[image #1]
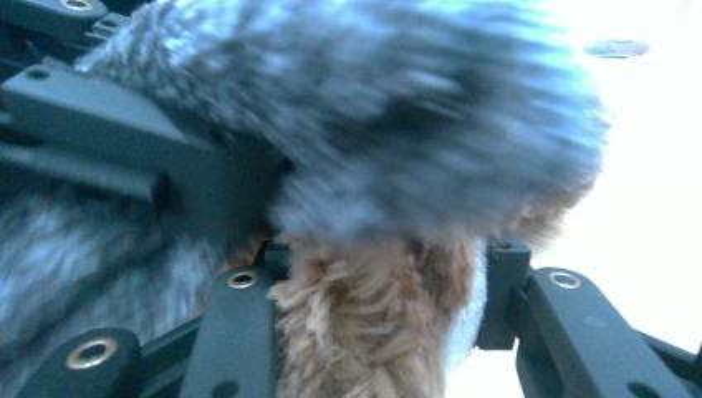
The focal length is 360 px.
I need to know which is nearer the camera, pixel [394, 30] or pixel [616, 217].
pixel [394, 30]

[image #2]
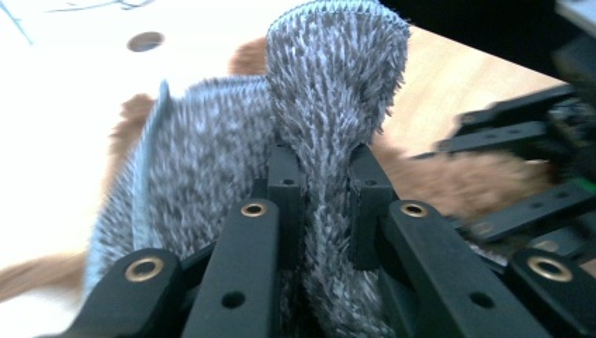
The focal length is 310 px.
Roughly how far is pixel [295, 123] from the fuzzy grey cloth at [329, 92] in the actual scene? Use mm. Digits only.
15

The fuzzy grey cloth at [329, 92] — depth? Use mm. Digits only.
100

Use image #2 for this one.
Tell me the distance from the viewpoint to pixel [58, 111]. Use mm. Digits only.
295

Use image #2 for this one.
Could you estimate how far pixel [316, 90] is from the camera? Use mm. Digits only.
100

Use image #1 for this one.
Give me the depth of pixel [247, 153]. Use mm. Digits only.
79

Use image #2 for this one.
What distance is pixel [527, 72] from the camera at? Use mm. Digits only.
328

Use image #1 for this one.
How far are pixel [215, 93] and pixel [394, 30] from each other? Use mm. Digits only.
38

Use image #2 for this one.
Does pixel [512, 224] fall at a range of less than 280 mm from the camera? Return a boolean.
True

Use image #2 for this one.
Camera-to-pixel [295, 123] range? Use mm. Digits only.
102

